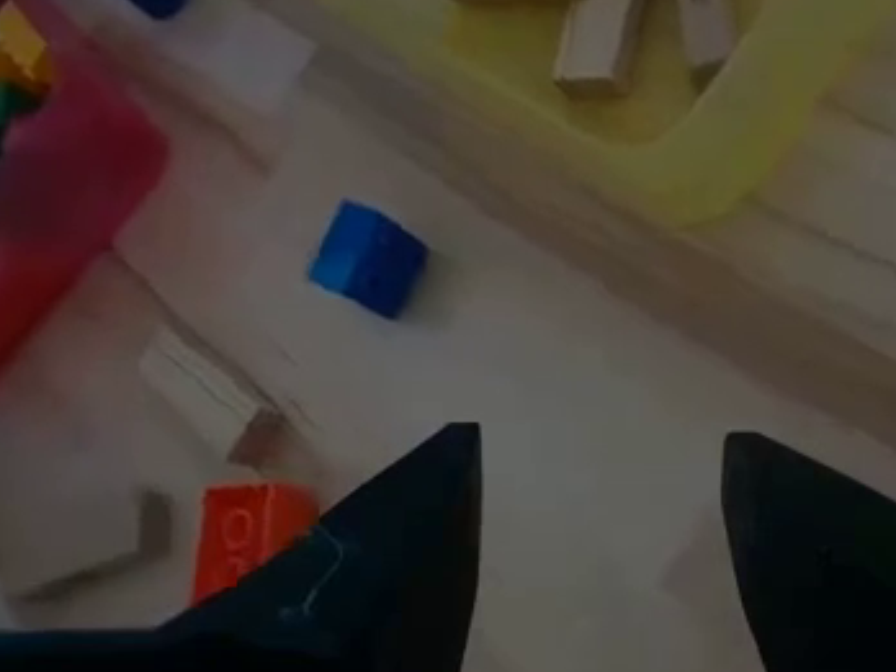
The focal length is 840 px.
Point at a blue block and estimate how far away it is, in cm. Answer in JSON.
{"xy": [366, 266], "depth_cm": 29.3}
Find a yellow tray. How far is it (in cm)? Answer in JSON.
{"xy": [675, 150], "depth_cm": 21.9}
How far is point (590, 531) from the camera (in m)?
0.258
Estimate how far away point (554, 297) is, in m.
0.290
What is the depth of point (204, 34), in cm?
42.7
